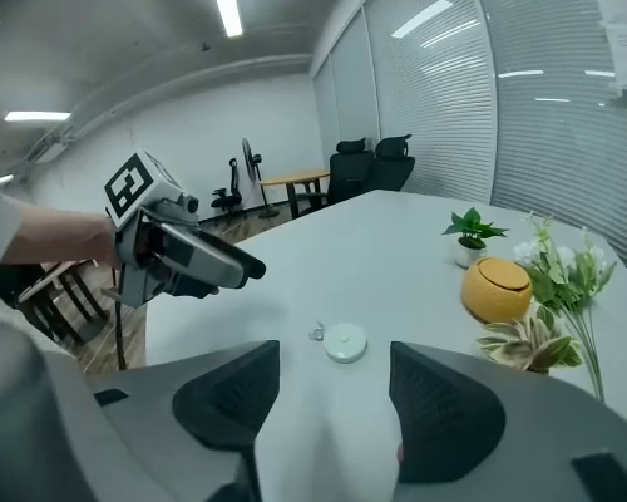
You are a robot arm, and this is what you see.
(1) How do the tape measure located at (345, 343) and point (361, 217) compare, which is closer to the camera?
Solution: Of the tape measure located at (345, 343) and point (361, 217), the shallower in depth is the tape measure located at (345, 343).
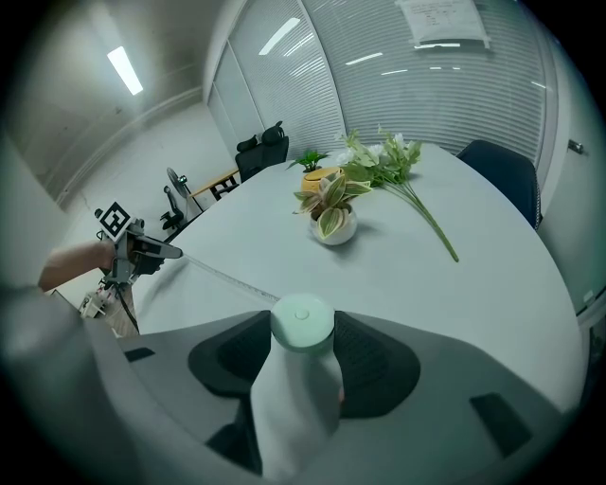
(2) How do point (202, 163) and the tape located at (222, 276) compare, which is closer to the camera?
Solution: Of point (202, 163) and the tape located at (222, 276), the shallower in depth is the tape located at (222, 276).
